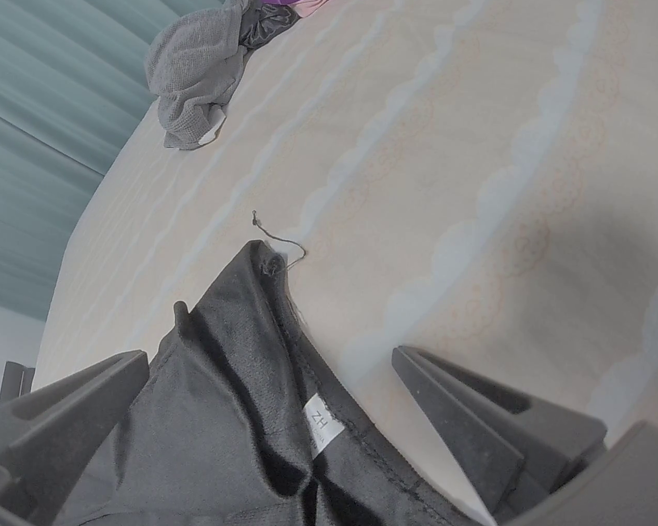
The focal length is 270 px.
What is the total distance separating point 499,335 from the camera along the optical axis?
8.8 cm

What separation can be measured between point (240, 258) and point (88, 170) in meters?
1.644

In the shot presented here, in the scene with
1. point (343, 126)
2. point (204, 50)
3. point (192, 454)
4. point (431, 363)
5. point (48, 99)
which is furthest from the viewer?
point (48, 99)

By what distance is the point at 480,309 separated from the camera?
0.310 ft

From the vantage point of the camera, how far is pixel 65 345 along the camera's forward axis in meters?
0.374

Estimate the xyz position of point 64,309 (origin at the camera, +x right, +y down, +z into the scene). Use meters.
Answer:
(-0.663, 0.151, 0.482)

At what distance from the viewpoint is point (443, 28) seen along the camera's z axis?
136 mm

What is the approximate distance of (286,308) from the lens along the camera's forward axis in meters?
0.135

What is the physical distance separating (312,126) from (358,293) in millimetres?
123

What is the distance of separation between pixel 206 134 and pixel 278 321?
0.249 meters

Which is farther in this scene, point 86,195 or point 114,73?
point 86,195

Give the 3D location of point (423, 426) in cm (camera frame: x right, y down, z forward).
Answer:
(3.5, 5.8, 9.1)

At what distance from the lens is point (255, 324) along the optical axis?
134 mm

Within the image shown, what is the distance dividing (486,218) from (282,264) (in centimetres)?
10.1

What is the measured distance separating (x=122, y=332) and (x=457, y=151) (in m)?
0.333

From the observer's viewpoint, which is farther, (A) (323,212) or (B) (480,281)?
(A) (323,212)

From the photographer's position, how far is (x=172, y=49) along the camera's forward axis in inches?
9.69

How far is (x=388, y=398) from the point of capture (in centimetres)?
10.1

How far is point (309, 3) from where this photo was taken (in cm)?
25.1

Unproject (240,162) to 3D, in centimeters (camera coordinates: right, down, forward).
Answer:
(-7.5, -8.7, 21.2)

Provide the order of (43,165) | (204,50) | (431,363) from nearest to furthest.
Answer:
(431,363) < (204,50) < (43,165)

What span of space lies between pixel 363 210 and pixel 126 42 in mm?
1515
